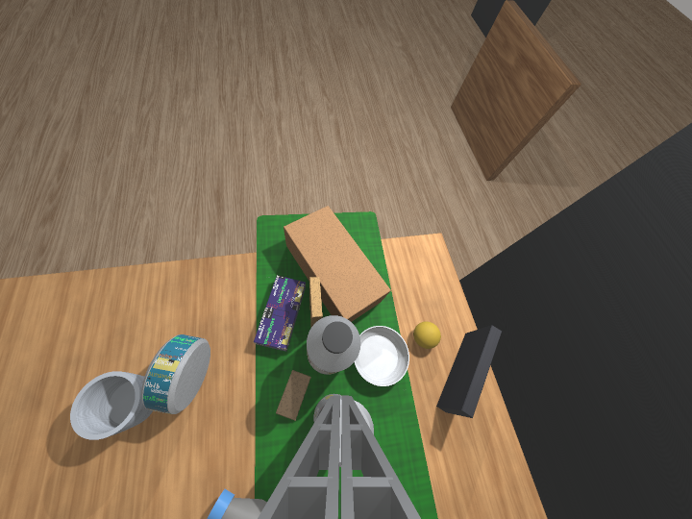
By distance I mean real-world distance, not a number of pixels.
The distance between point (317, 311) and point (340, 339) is 8 cm.
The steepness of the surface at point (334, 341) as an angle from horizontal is 0°.
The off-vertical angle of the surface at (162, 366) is 84°.
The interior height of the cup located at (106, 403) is 5 cm.
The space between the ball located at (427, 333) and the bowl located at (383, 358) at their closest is 2 cm.
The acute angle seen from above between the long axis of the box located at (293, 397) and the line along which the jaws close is 72°.
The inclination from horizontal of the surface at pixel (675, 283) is 90°.
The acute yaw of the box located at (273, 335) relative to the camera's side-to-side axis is 78°.
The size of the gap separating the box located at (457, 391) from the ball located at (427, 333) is 4 cm.
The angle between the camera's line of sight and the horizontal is 64°.
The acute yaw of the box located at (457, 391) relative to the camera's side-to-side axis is 58°.
